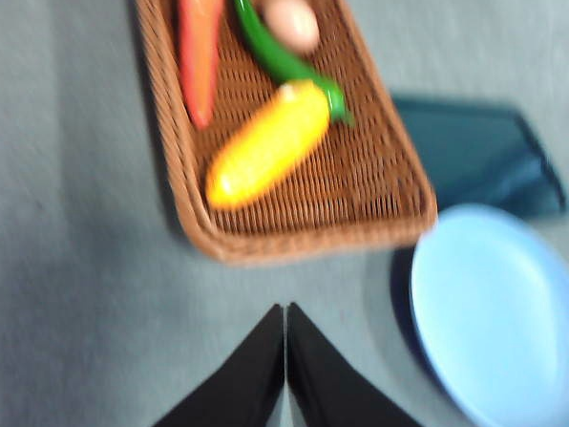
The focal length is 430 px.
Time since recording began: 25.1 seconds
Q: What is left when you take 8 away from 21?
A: Taking 8 away from 21 leaves 13.
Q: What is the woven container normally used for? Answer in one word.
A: Storage
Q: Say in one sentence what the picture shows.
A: The picture shows a basket of food-like items beside a light blue dish on a grey surface, seen from above a black gripper.
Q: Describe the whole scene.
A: A brown woven basket sits on a grey surface, holding a yellow corn-like item, a long green item, a long orange-red item and a rounded pinkish-brown item. To the right are a round light blue dish and a dark teal object. The black tips of a gripper show at the bottom edge.
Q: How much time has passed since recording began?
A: 25.1 seconds
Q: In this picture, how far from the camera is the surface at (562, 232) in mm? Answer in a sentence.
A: I'd say 484 mm.
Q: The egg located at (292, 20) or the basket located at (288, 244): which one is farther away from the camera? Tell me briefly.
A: Farther: the egg
